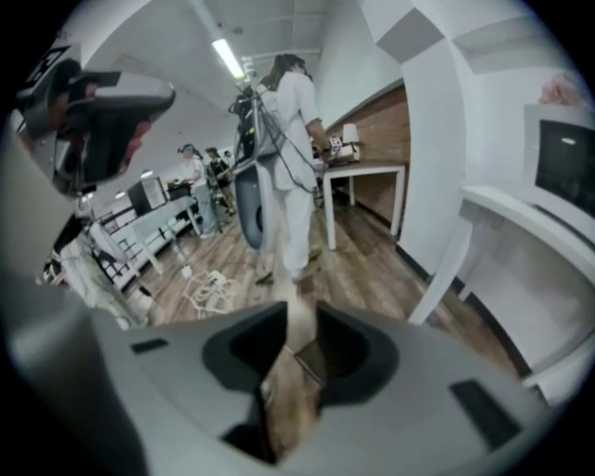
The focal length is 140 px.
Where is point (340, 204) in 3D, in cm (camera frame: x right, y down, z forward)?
(72.1, -50.3, 241.5)

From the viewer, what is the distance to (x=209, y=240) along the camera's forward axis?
2.041m

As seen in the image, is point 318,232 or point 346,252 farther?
point 318,232

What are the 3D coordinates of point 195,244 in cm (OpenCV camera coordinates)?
(-174.4, 18.3, 200.6)

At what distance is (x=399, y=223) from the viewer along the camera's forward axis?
4.177ft

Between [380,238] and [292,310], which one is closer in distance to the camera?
[292,310]

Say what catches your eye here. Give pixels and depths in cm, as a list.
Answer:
- wastebasket [313,360]: 55.6 cm

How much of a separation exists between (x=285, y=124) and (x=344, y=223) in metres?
1.448

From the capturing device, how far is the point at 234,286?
3.608ft

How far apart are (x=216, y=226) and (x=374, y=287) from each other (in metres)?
2.568

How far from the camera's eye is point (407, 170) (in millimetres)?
995

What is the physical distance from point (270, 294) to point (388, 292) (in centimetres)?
84.6

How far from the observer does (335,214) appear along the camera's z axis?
2106mm

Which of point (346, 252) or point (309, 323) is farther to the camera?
point (346, 252)

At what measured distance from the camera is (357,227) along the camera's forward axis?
5.418ft

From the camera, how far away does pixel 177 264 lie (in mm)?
1529

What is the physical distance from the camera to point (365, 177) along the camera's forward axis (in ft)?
5.809

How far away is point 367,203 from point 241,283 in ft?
6.218
